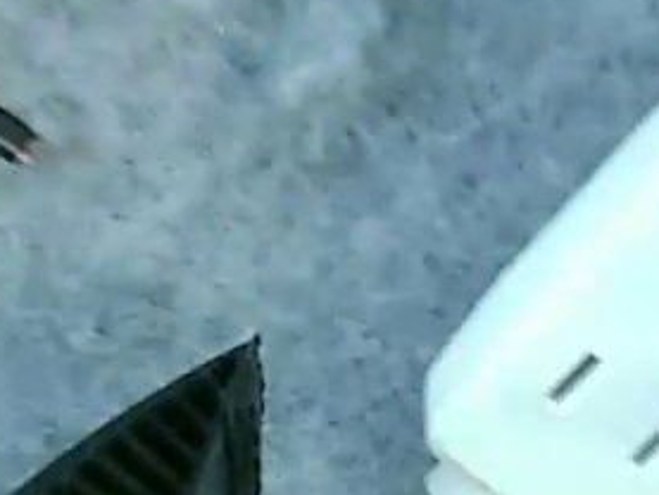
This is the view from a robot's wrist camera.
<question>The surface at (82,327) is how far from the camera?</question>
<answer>172 millimeters.</answer>
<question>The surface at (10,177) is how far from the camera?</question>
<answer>166 millimeters.</answer>
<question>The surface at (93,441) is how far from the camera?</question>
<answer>111 millimeters.</answer>
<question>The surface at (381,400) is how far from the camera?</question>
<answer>169 millimeters.</answer>
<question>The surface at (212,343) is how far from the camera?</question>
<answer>170 millimeters.</answer>
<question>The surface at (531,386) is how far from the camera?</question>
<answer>146 millimeters.</answer>
